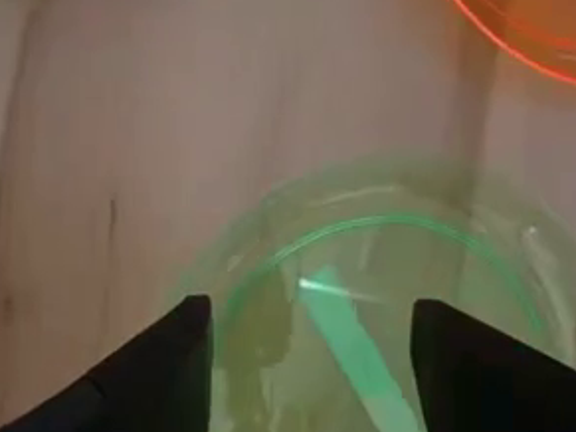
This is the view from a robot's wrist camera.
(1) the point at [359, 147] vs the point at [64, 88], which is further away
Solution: point at [359, 147]
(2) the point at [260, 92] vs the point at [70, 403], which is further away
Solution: point at [260, 92]
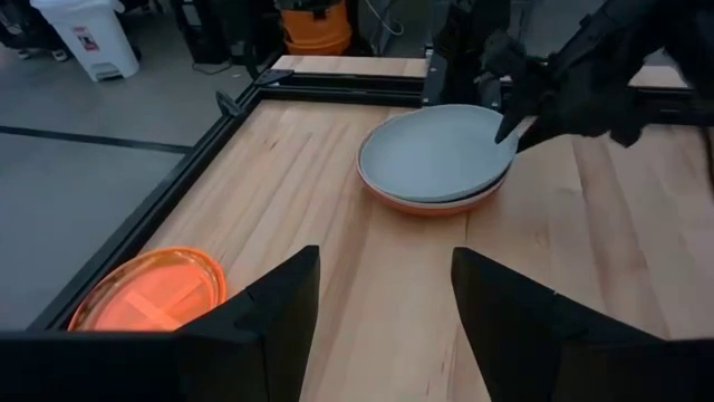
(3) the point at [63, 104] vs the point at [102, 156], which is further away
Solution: point at [63, 104]
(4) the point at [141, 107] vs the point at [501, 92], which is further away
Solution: point at [141, 107]
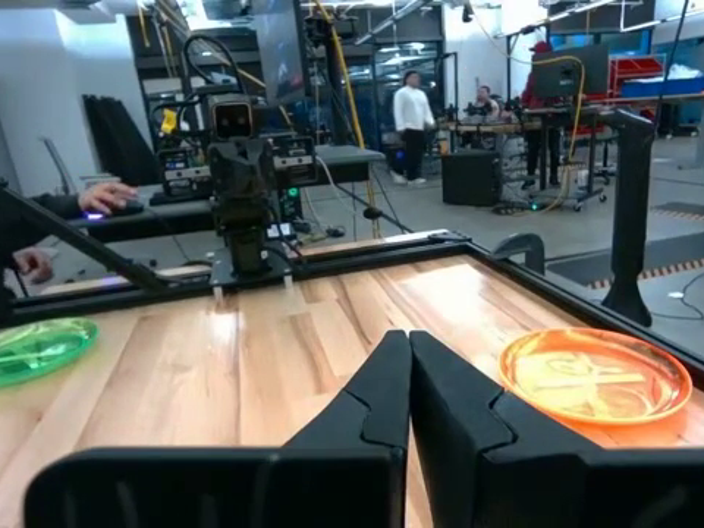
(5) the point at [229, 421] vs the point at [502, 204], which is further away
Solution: point at [502, 204]
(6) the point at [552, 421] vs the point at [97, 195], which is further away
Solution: point at [97, 195]
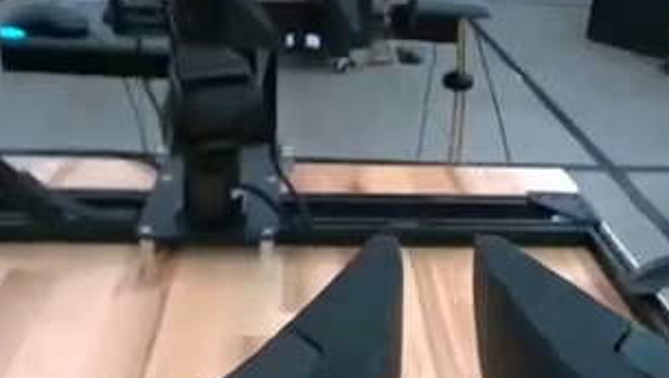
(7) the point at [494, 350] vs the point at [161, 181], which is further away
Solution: point at [161, 181]
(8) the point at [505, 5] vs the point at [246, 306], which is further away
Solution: point at [505, 5]
